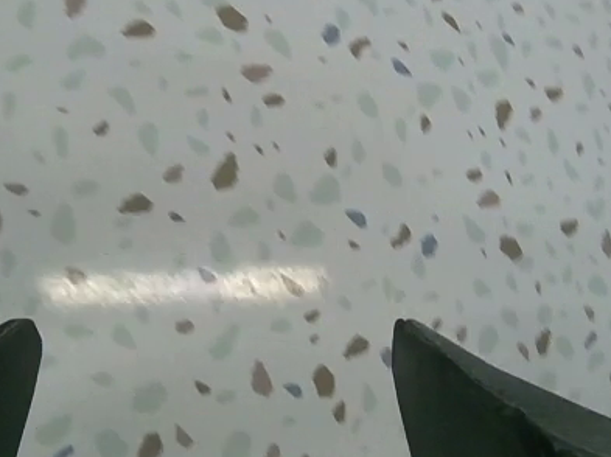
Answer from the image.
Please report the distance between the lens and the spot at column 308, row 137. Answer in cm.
The spot at column 308, row 137 sits about 39.2 cm away.
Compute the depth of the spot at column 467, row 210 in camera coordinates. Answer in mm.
438 mm or so.
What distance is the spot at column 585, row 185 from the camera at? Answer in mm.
Roughly 494 mm.
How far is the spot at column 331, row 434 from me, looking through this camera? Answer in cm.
36.3 cm.
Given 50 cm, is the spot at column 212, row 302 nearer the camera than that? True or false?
true
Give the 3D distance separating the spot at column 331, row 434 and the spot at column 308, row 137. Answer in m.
Around 0.184 m.
